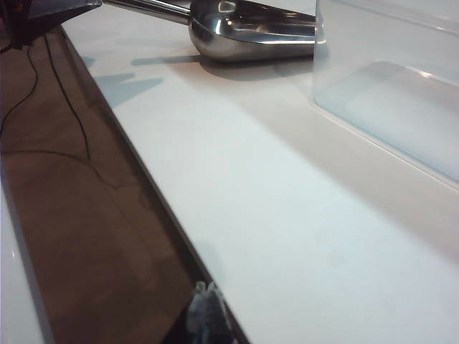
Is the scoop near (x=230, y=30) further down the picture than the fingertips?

No

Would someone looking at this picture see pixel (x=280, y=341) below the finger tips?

Yes

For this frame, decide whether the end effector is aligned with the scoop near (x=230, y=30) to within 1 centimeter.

No

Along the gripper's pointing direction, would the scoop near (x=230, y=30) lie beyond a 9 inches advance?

Yes

